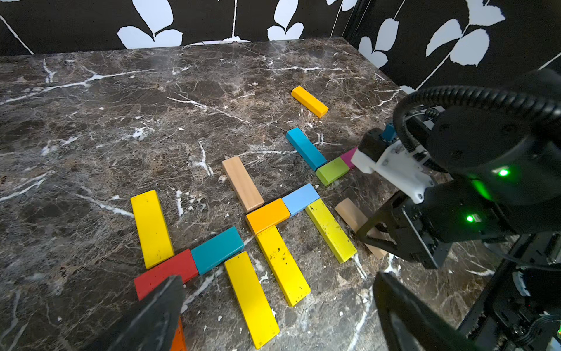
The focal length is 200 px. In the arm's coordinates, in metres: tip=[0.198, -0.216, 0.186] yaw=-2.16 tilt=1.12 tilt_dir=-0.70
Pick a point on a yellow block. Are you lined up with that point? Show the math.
Yellow block: pixel (252, 300)
Spot straight below the gripper: (245, 306)
Gap right in the image ≈ 0.007 m
Gap up in the image ≈ 0.005 m
Image right, in the arm's axes = (cos(yaw), sin(yaw)) = (cos(-2.16), sin(-2.16)) = (-0.556, -0.831)
Image up, in the arm's axes = (-sin(yaw), cos(yaw)) = (0.831, -0.556)
Move = gap right × image right + gap up × image up = 0.007 × (-0.556, -0.831) + 0.005 × (0.831, -0.556) = (0.000, -0.009) m
Target = tip + move = (0.198, -0.216) + (0.000, -0.009) = (0.198, -0.225) m
Distance to move = √(0.000² + (-0.009)²) = 0.009 m
Lined up (within 0.02 m)? 0.009 < 0.02, so yes
